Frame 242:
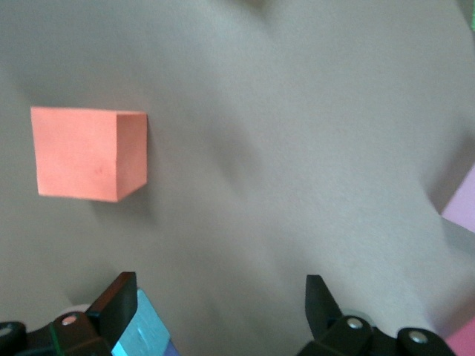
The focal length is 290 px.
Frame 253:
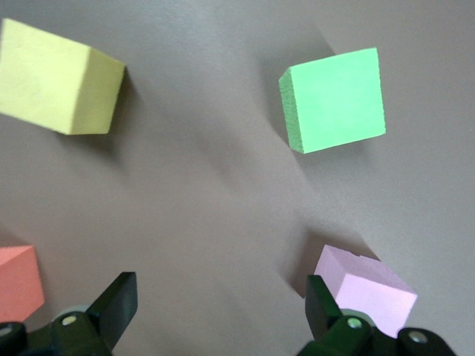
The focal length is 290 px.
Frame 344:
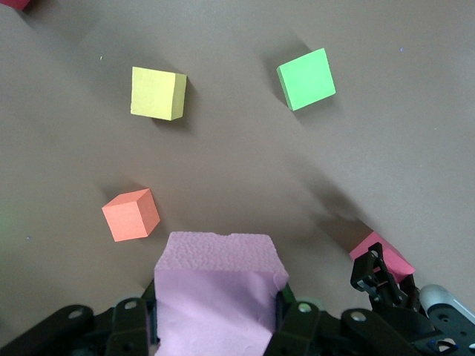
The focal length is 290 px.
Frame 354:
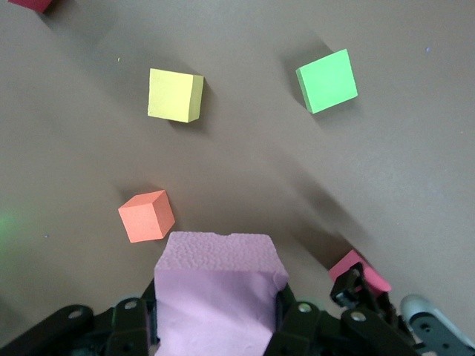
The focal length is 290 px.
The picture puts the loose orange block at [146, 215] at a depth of 45.0 cm.
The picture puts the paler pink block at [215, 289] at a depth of 12.6 cm.
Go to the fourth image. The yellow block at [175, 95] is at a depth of 38.8 cm.
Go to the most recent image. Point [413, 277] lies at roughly 49.0 cm from the camera.
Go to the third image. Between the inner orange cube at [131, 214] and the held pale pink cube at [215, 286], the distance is 36.2 cm.
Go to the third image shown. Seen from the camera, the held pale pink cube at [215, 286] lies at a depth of 12.5 cm.
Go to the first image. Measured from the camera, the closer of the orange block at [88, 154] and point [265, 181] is the orange block at [88, 154].
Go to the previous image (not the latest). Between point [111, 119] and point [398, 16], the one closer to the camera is point [398, 16].
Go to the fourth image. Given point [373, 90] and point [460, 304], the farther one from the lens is point [460, 304].
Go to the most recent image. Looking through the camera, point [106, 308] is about 59.4 cm away.
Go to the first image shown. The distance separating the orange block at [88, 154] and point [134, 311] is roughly 11.1 cm.
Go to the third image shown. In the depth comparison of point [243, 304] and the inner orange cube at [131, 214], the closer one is point [243, 304].
